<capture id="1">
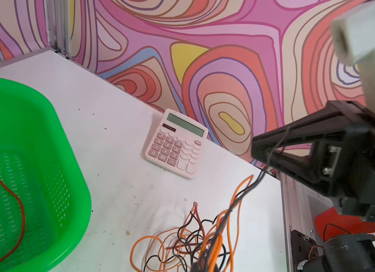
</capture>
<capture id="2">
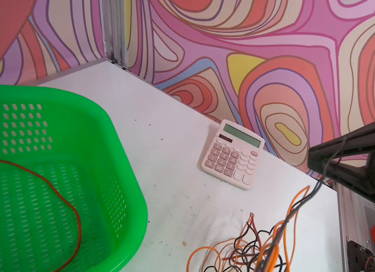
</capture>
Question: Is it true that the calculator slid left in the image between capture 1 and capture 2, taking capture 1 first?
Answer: no

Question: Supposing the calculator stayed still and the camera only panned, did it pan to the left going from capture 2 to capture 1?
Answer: no

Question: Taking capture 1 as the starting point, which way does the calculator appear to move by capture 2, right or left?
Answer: right

